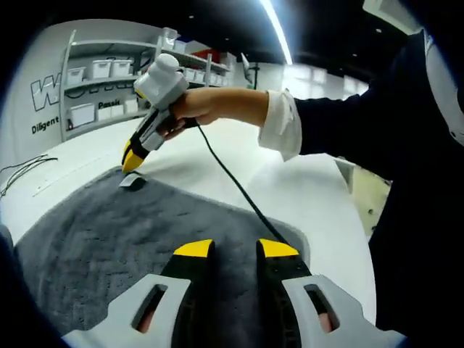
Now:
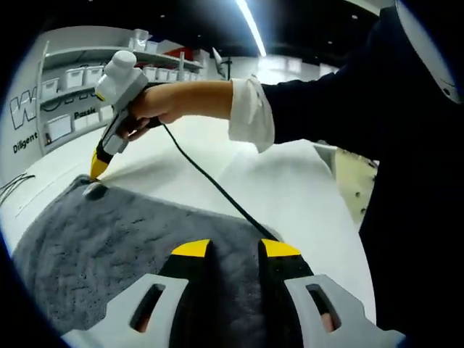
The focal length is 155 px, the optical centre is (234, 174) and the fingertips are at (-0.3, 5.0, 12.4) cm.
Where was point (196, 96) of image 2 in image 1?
[233, 102]
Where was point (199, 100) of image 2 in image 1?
[236, 107]
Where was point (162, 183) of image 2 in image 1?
[193, 181]
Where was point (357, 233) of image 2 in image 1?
[366, 244]
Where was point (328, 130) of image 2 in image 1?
[349, 145]
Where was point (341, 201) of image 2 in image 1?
[355, 213]
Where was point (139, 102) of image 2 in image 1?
[180, 103]
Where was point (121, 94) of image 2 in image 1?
[163, 95]
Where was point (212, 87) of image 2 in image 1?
[250, 96]
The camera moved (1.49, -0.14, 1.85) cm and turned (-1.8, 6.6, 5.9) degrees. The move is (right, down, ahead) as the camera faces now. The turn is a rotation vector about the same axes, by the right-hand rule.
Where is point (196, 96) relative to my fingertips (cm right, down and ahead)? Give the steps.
Same point in image 1: (233, 102)
Lens distortion: too large to triangulate
Estimated depth ~ 20.2 cm
Right of the camera ~ -5.7 cm
Down from the camera ~ -11.5 cm
Offset = (right, down, depth) - fingertips = (-5.7, -11.5, 20.2) - (-0.3, 5.0, 12.4) = (-5.4, -16.5, 7.8) cm
Would the fingertips close on that exact spot? no
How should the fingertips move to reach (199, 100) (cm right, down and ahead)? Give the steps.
Same point in image 1: (236, 107)
Lens distortion: too large to triangulate
Estimated depth ~ 20.7 cm
Right of the camera ~ -5.3 cm
Down from the camera ~ -11.0 cm
Offset = (right, down, depth) - fingertips = (-5.3, -11.0, 20.7) - (-0.3, 5.0, 12.4) = (-5.0, -16.0, 8.3) cm
Would the fingertips close on that exact spot? no
